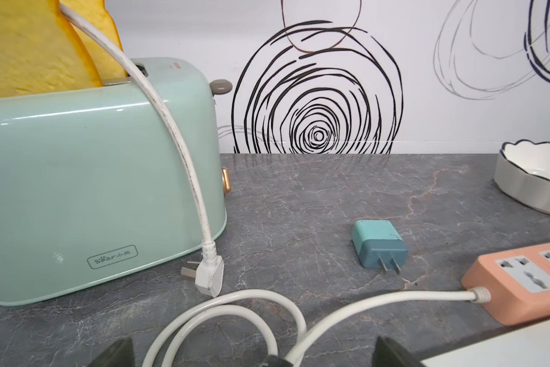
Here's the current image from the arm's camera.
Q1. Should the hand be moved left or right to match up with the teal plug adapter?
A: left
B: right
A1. B: right

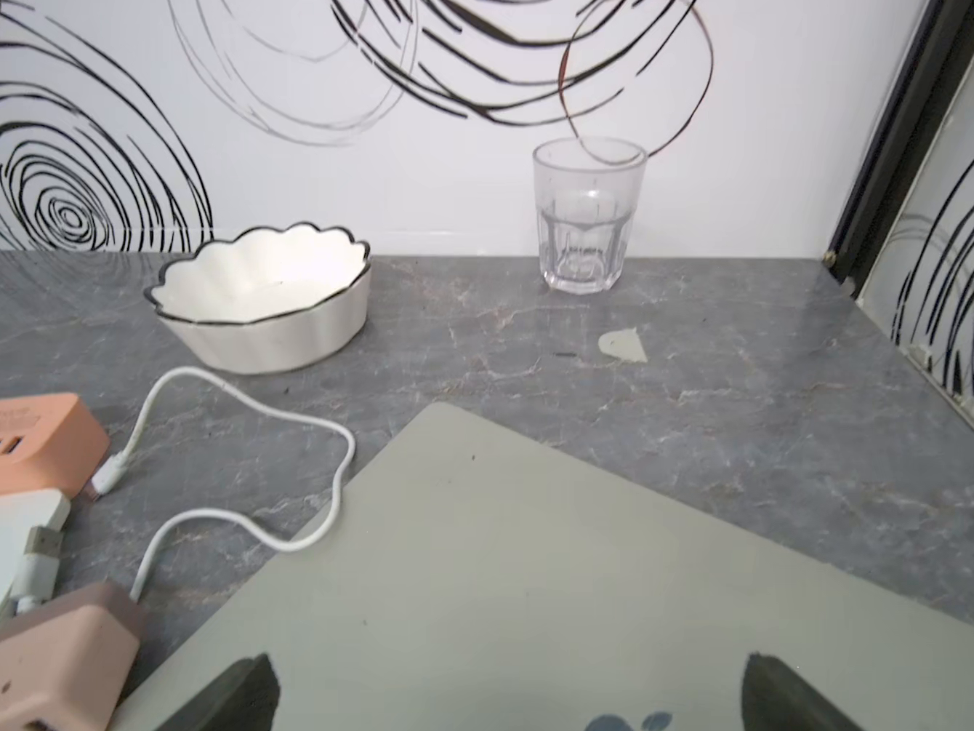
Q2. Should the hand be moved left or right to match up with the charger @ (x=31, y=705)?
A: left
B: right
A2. A: left

